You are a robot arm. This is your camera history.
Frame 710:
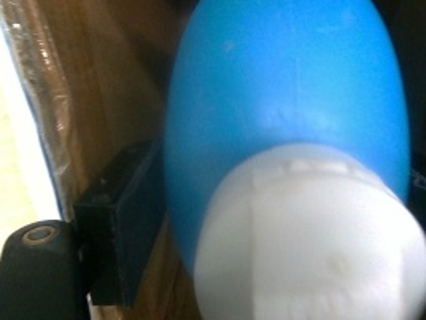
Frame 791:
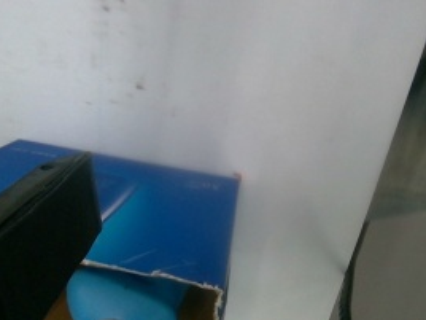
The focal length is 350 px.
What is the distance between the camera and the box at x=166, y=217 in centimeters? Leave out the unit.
28.4
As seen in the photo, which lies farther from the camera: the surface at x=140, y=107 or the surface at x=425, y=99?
surface at x=425, y=99
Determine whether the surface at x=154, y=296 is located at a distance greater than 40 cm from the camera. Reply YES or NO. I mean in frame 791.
NO
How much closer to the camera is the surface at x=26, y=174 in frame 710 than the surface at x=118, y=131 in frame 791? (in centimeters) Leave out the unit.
9.5
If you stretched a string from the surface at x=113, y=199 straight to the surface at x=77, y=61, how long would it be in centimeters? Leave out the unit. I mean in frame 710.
3.7
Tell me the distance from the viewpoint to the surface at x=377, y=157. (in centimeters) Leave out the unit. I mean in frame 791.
34.4
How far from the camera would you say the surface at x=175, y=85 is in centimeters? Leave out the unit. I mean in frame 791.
34.1
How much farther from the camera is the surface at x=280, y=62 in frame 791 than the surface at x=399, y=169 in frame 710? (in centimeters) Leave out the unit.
24.8
